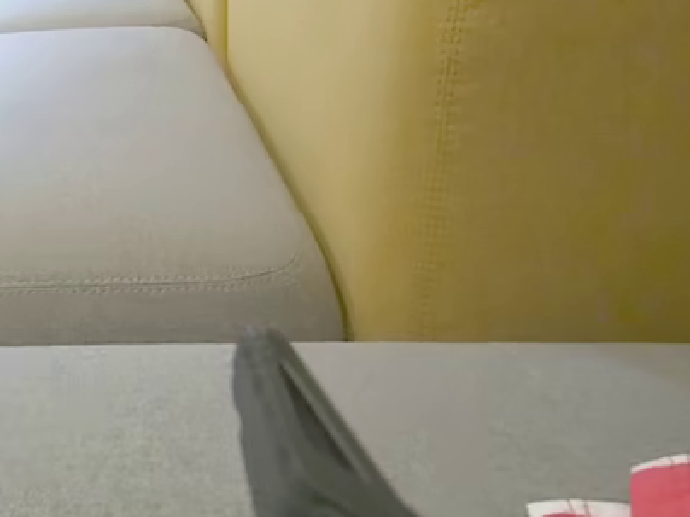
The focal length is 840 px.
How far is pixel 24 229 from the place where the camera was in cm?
61.3

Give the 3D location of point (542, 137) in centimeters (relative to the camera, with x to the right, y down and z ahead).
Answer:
(10.8, -7.0, 55.8)

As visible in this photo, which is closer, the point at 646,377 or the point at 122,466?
the point at 122,466

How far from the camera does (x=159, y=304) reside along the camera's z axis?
600mm

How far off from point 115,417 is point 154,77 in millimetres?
832

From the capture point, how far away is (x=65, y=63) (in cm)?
115.5

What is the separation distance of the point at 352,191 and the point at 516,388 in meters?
0.270

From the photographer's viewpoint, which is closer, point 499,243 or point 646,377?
point 646,377

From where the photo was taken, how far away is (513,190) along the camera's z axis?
57.0 cm

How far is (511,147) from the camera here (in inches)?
22.02

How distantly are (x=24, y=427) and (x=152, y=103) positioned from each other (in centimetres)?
68.1

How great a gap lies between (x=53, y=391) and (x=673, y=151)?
391 millimetres

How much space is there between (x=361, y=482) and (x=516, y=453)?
28.9 cm

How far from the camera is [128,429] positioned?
344 millimetres

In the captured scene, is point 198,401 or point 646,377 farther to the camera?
point 646,377

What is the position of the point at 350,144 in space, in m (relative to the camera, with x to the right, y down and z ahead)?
(0.002, -0.084, 0.657)

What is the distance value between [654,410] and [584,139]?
0.199m

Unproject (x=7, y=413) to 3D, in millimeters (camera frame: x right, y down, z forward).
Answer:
(-143, 68, 345)

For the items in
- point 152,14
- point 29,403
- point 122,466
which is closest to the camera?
point 122,466

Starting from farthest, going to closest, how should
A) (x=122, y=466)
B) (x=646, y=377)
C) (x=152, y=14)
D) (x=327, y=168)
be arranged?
(x=152, y=14), (x=327, y=168), (x=646, y=377), (x=122, y=466)

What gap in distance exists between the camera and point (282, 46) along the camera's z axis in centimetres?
94.4

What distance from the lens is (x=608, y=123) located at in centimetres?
56.0

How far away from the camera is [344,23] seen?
68.5 cm
